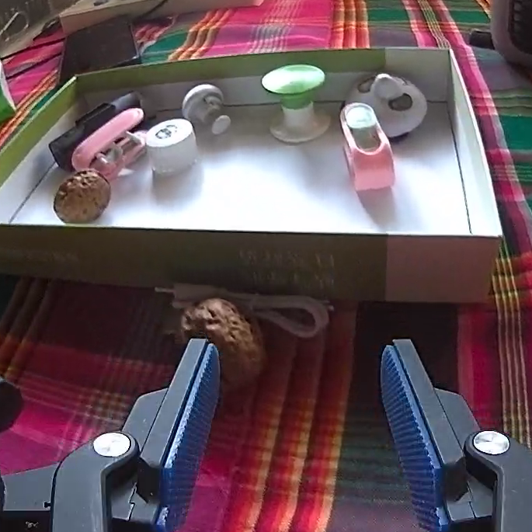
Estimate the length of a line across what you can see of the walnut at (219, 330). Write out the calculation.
True size ≈ 3.0 cm
Edges: (197, 303), (258, 376)
Size in the image = √((258 - 197)² + (376 - 303)²) = 95 px
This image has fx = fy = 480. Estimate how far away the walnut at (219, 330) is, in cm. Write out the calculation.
Distance = focal length · true size / size in the image = 480 · 3.0 / 95 = 15.2 cm
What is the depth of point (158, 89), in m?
0.286
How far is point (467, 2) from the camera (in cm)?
40.6
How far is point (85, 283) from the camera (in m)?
0.198
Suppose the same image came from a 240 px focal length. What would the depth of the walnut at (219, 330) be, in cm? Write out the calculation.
Distance = focal length · true size / size in the image = 240 · 3.0 / 95 = 7.6 cm
